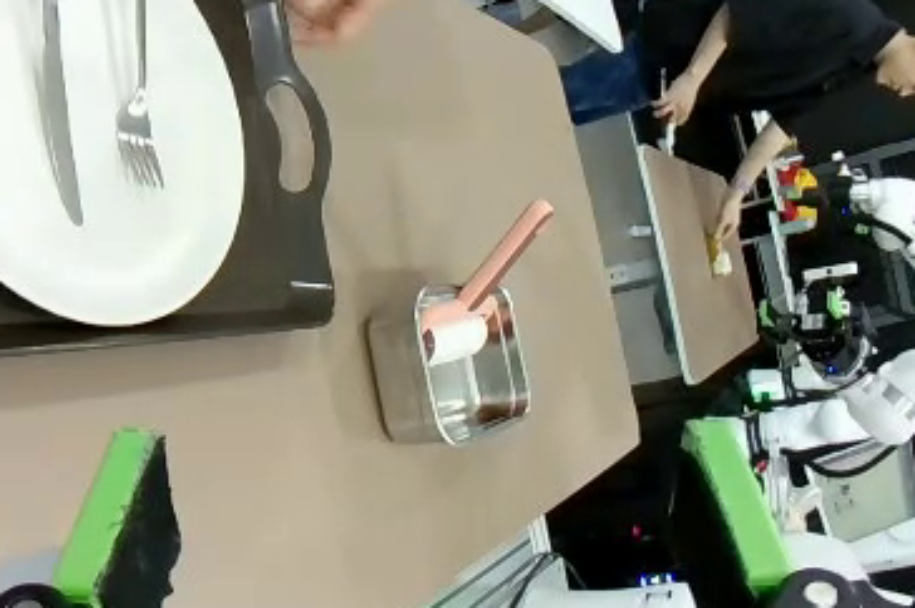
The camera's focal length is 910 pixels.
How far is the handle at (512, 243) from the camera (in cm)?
73.3
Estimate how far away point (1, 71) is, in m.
0.448
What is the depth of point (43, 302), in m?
0.425
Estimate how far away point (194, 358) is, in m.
0.543
